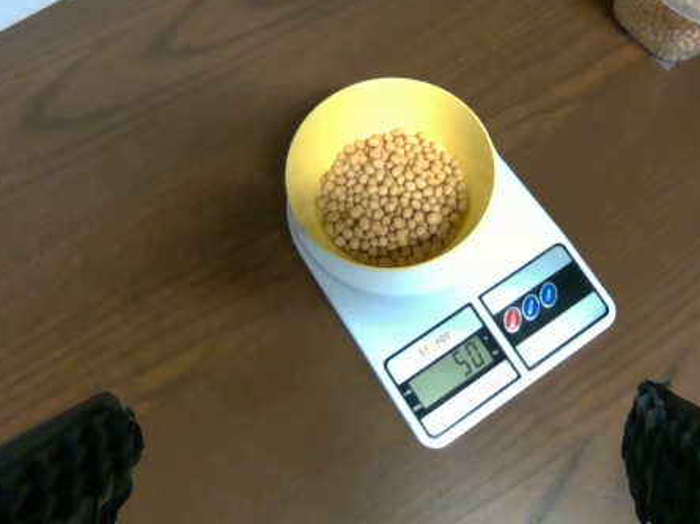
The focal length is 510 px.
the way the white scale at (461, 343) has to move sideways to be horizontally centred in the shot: left.
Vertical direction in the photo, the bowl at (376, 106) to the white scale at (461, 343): down.
